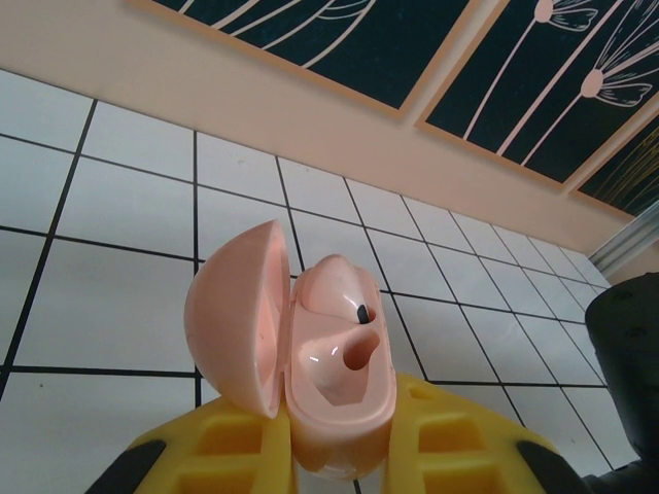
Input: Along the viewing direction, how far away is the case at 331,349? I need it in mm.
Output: ~80 mm
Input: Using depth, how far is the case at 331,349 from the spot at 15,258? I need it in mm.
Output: ~265 mm
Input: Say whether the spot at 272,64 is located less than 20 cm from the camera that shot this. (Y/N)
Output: N
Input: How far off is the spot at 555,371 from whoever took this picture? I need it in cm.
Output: ~47.0 cm
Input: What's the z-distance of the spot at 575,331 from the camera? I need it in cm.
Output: ~56.7 cm
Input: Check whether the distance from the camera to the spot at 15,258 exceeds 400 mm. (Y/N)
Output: N
